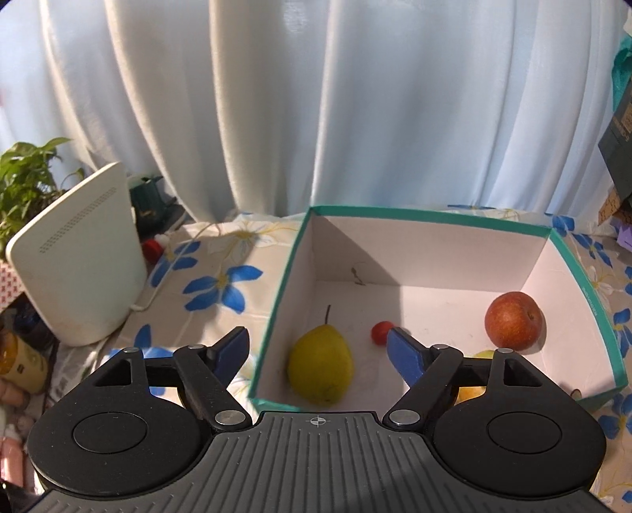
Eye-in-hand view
Prompt: Is the yellow-green pear too wide to fit in a gripper that opens to 1 inch?
A. Yes B. No
Response: A

Prompt: Which direction, right or left, would a robot push the red apple to get it to the yellow-green pear?
A. left B. right
Response: A

